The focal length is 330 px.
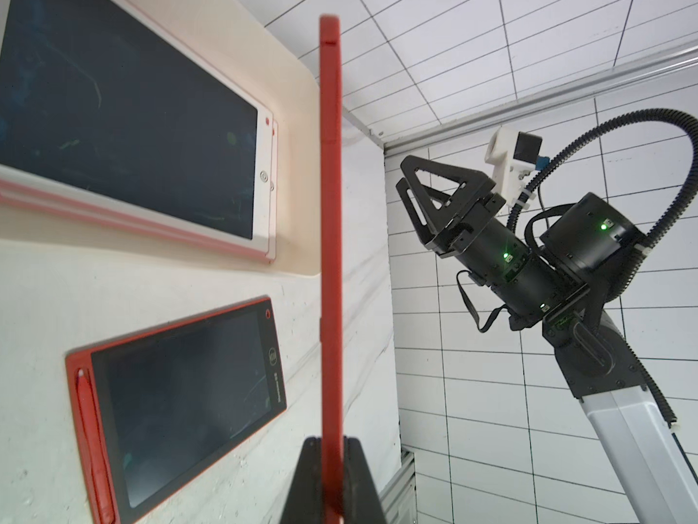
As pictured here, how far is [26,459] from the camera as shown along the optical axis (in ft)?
0.684

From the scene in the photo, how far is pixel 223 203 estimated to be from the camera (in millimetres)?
360

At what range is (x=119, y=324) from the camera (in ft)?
0.876

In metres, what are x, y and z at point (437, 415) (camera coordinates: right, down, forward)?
(0.203, 0.336, 0.778)

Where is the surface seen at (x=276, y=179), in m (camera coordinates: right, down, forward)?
(-0.103, -0.108, 0.455)

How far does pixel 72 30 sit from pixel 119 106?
5.5 cm

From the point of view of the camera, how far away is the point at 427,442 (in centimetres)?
78.5

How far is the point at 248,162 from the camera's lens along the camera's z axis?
0.403 metres

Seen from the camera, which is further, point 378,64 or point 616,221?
point 378,64

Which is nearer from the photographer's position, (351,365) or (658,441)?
(658,441)

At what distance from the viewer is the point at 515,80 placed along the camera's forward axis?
65.1cm

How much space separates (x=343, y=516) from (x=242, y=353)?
0.339 m

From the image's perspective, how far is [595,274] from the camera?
1.044 feet

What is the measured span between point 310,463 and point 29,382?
10.09 inches

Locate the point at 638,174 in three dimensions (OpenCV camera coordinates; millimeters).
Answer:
(522, -148, 636)

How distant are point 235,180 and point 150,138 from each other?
0.337 ft

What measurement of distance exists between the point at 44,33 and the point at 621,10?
2.323 ft

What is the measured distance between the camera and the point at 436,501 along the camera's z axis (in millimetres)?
766

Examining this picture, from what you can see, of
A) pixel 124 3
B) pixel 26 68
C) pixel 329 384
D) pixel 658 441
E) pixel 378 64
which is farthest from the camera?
pixel 378 64

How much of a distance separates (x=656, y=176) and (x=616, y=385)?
49.7 cm

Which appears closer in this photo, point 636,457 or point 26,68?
point 26,68

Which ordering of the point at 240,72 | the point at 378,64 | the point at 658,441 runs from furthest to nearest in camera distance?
the point at 378,64
the point at 240,72
the point at 658,441

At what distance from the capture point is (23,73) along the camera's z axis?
0.704ft
